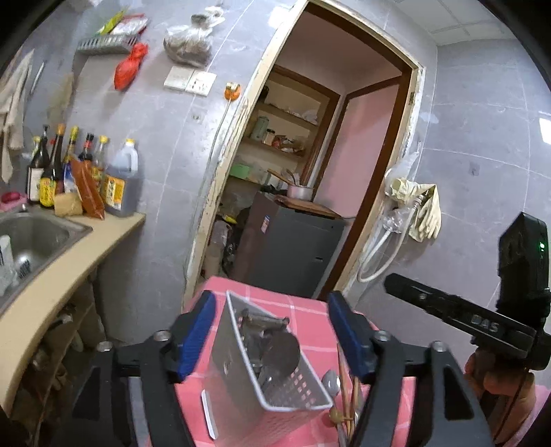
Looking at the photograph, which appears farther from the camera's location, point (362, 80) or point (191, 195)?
point (362, 80)

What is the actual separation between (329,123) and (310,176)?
0.596 metres

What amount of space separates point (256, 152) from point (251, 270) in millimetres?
1217

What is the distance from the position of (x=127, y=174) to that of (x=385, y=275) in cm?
114.1

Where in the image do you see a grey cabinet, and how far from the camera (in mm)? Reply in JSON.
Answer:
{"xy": [292, 251], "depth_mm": 1303}

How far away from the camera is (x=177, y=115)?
0.572m

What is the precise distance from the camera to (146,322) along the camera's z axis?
822 millimetres

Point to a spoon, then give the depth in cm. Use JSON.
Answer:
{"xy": [331, 382], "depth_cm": 28.6}

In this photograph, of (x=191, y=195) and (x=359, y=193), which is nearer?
(x=191, y=195)

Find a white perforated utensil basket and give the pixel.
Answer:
(264, 364)

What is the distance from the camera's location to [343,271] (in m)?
1.031

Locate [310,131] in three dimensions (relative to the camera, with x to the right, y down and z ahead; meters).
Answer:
(0.402, -1.132, 1.991)

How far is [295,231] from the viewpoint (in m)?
1.253

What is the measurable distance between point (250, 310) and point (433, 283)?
0.817 meters

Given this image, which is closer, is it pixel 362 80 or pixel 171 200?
pixel 171 200

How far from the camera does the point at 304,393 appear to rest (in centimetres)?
15.5

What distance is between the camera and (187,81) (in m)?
0.528

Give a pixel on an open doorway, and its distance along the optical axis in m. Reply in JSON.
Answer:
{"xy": [310, 172], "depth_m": 1.987}

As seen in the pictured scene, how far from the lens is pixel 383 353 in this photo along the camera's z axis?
0.066 m

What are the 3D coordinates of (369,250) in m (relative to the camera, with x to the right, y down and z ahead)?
(0.451, 0.049, 0.906)

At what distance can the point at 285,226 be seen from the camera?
1224mm

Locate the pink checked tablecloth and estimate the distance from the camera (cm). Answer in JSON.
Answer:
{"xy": [310, 320], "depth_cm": 44.7}

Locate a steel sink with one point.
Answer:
(34, 241)
